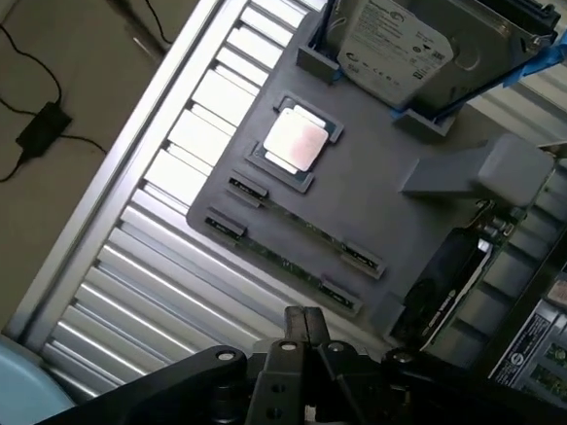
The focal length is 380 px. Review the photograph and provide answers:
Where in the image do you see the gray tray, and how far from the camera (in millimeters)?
(381, 194), 321 millimeters

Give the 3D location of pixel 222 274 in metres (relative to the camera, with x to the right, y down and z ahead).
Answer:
(-0.053, 0.054, 0.330)

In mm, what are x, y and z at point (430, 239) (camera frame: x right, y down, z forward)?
(123, 23, 323)

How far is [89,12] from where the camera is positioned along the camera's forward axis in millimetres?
1138

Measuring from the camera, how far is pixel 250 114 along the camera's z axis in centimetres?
31.8

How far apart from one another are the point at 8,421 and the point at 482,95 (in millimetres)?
463

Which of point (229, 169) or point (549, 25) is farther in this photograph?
point (229, 169)

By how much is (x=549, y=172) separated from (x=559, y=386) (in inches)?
7.54

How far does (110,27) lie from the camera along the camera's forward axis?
1138 mm

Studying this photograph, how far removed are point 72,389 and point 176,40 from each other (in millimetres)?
318

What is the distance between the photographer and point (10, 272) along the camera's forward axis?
1174 mm

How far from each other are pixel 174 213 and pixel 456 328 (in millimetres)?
266

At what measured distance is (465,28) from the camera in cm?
18.5

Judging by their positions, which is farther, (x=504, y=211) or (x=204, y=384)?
(x=504, y=211)

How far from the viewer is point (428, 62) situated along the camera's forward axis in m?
0.227

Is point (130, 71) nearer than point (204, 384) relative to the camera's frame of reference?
No

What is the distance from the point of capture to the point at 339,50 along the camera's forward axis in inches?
10.69

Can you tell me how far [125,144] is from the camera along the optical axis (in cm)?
32.2
